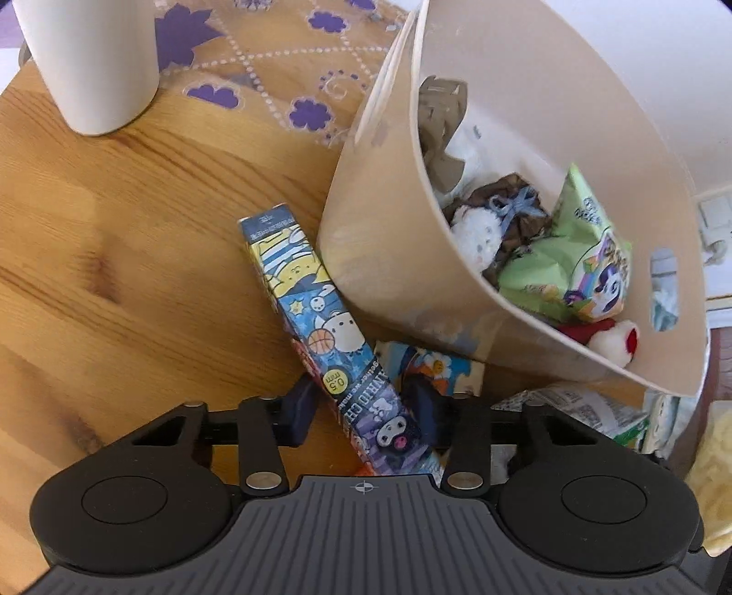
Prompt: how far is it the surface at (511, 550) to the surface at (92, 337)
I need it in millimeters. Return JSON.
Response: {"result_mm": 166}

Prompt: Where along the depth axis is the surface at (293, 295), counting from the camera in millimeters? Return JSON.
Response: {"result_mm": 134}

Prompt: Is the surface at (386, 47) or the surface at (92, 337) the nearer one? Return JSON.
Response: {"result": "surface at (92, 337)"}

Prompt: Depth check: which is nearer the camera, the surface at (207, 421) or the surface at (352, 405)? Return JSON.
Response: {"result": "surface at (207, 421)"}

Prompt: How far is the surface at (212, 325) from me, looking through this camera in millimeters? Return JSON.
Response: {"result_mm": 140}

